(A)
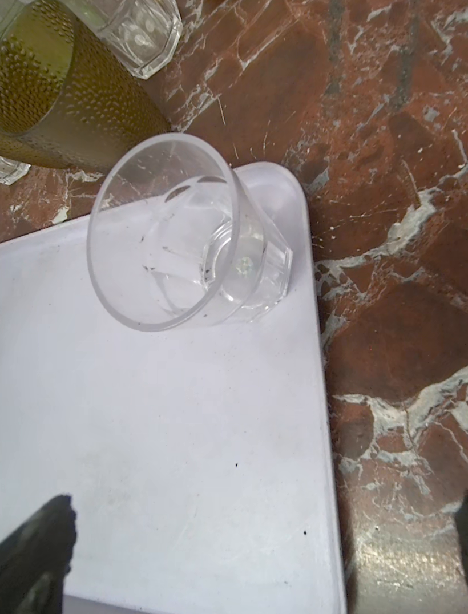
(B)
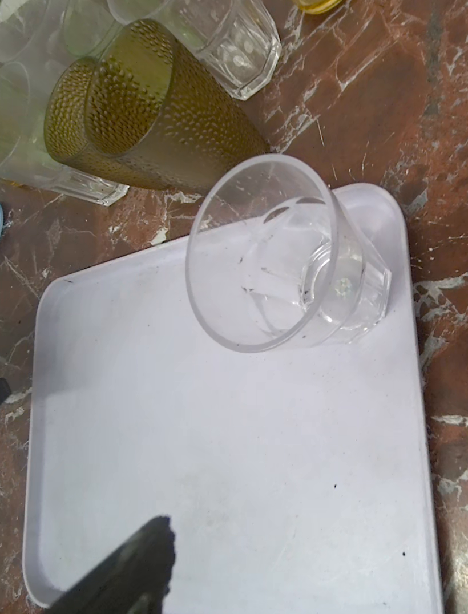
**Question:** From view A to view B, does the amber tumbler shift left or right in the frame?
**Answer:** Right.

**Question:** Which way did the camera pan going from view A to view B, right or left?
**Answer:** Left.

